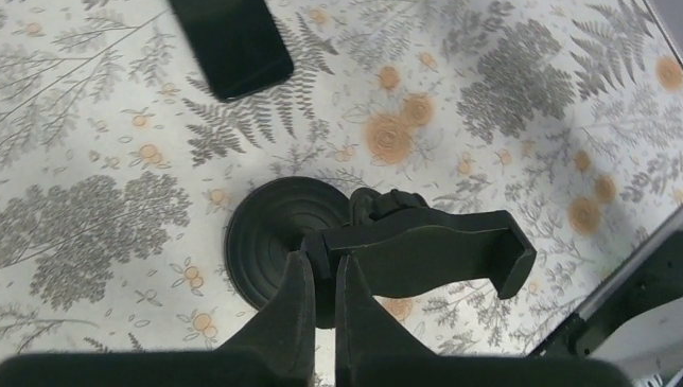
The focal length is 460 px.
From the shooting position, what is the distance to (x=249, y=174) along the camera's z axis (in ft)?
1.18

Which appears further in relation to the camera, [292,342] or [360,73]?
[360,73]

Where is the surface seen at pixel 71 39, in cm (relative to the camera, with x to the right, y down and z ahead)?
(-19.8, -11.3, 33.3)

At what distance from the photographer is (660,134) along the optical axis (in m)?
0.51

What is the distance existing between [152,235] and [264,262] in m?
0.08

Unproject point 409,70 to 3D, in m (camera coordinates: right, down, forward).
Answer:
(0.062, -0.111, 0.417)

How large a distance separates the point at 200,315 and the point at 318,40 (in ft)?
0.80

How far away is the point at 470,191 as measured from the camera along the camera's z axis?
16.50 inches

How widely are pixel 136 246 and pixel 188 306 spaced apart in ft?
0.19

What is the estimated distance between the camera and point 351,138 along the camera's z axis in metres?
0.39

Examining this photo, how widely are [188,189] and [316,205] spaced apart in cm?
9.8

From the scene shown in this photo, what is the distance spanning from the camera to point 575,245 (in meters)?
0.45

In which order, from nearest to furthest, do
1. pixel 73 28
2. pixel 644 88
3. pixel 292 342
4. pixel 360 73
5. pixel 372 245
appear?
pixel 292 342 < pixel 372 245 < pixel 73 28 < pixel 360 73 < pixel 644 88

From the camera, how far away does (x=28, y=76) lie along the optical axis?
32.0cm

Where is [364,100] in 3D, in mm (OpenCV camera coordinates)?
(20, -81, 399)

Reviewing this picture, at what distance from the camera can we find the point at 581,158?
46.5cm

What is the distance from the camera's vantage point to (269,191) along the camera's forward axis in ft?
1.15

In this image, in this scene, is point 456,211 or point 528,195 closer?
point 456,211

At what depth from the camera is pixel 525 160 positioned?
1.454 ft

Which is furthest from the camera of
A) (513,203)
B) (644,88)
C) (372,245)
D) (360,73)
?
(644,88)

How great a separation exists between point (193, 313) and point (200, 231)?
6.0 centimetres

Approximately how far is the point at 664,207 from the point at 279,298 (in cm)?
53.2

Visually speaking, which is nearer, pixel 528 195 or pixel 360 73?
pixel 360 73
